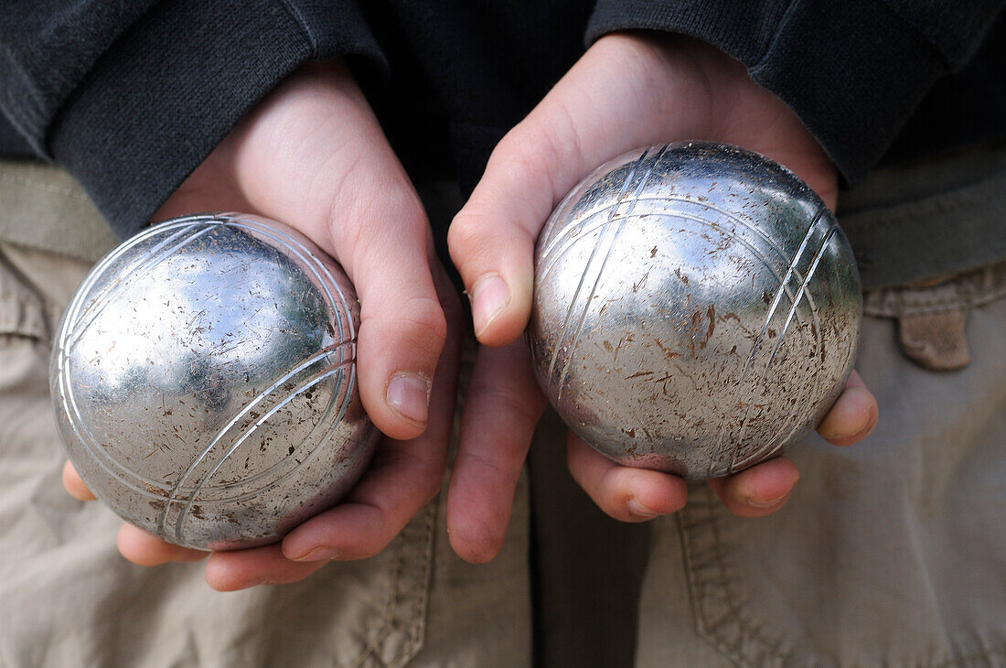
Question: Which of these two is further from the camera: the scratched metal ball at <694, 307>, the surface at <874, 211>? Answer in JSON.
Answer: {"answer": "surface at <874, 211>"}

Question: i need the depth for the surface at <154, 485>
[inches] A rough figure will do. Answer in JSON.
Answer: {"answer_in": 10}

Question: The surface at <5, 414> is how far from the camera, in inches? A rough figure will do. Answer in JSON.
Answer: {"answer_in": 12}

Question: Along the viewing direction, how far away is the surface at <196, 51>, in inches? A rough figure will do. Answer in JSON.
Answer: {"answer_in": 11}

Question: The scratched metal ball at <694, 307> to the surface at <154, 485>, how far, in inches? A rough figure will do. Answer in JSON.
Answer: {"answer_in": 5}

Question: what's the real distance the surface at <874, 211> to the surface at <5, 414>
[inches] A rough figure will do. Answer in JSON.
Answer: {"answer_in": 10}

